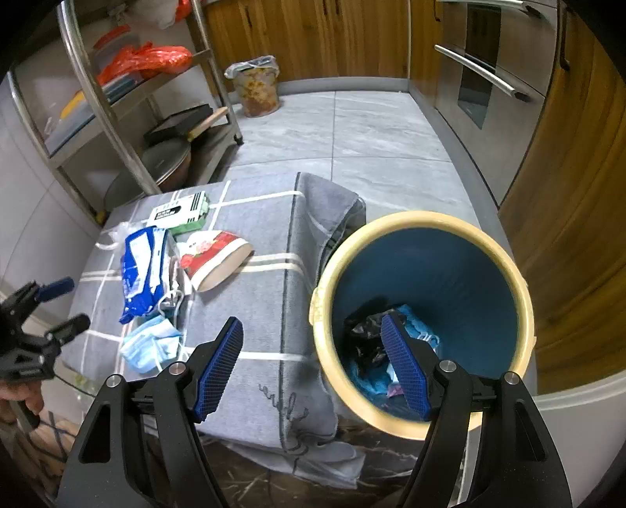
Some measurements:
Which lies at the greater depth: point (x=142, y=299) or point (x=412, y=307)? point (x=412, y=307)
How far away from the viewer does point (x=397, y=106) sit? In cm, please. 101.0
Order point (x=296, y=352) and point (x=514, y=235) by distance to the camera: which is closest? point (x=296, y=352)
Determine the distance from point (x=296, y=352) to point (x=412, y=307). In cm, please. 28.6
Compute the norm of the vector from point (x=443, y=83) to point (x=142, y=299). In cm, please. 107.9
Work out how far point (x=397, y=106) is from point (x=514, y=235). In cm, please. 96.2
Depth reading at point (x=311, y=232)? In cm, please. 39.4
